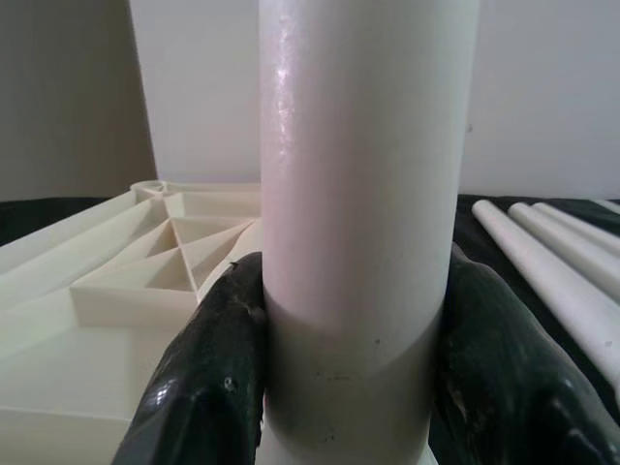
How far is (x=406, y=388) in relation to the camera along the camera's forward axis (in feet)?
0.23

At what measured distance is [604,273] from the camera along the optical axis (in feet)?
1.13

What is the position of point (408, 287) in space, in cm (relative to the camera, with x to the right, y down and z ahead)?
(1.5, 0.9, 6.3)

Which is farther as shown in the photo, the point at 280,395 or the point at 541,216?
the point at 541,216

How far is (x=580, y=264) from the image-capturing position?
0.38m

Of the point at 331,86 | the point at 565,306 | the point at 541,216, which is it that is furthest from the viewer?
the point at 541,216

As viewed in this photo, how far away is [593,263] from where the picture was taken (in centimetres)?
36.4

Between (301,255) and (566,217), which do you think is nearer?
(301,255)

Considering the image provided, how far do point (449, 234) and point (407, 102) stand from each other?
24 mm

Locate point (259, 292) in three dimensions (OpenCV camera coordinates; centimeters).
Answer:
(-1.0, 1.2, 7.4)

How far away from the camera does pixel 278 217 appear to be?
6.6 centimetres

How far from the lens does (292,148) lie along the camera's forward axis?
62 millimetres

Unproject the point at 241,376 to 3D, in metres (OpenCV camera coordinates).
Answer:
(-0.010, 0.022, 0.059)

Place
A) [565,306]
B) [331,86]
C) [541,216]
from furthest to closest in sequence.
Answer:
[541,216] → [565,306] → [331,86]

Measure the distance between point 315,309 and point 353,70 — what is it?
0.04 m

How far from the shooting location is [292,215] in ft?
0.21

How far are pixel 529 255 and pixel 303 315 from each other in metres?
0.39

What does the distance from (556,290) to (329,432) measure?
12.43 inches

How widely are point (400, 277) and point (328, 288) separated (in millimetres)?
11

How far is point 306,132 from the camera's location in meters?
0.06

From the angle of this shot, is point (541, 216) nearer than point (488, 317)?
No

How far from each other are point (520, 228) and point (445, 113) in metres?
0.51

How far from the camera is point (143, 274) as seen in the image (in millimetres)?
318
